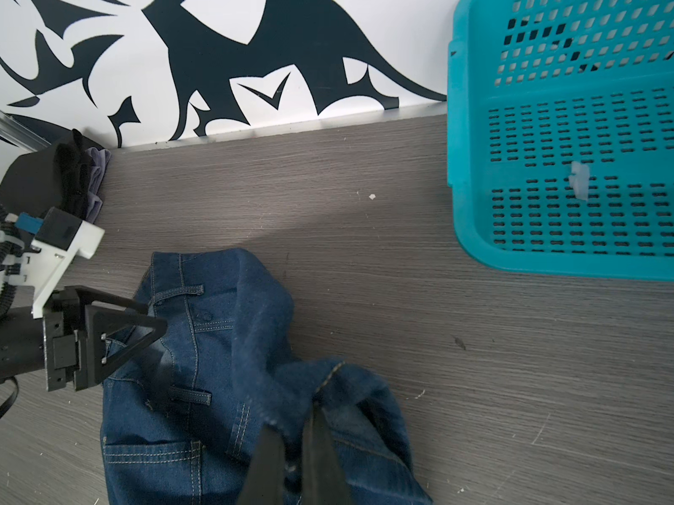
Comparing the denim skirt at pixel (197,371) with the folded black skirt at pixel (40,183), the object at greater depth is the folded black skirt.
Of the two, point (625,471) and the lavender skirt at pixel (96,183), the farther is the lavender skirt at pixel (96,183).
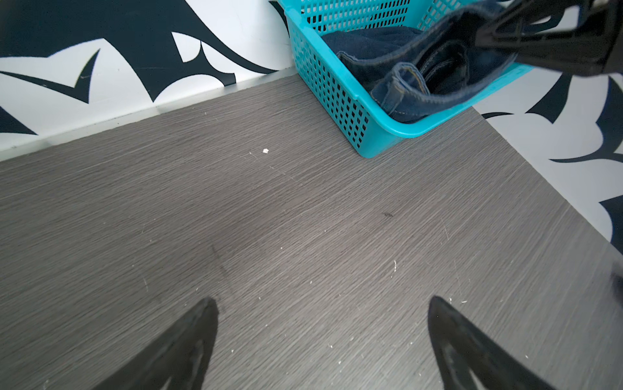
Comparing point (263,82) with the table at pixel (304,236), the object at greater depth is point (263,82).
Of the two, point (361,259) and point (224,311), the farther is point (361,259).
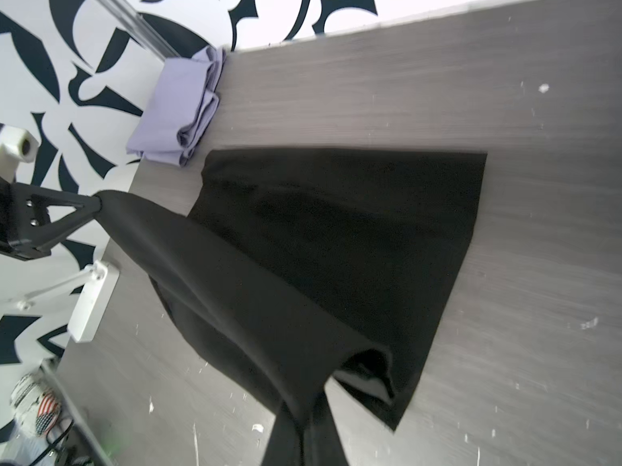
Comparing point (352,22) with the folded lavender skirt at pixel (177,115), the object at greater depth is the folded lavender skirt at pixel (177,115).
Of the two, point (89,269) and point (571,77), the farther is point (89,269).
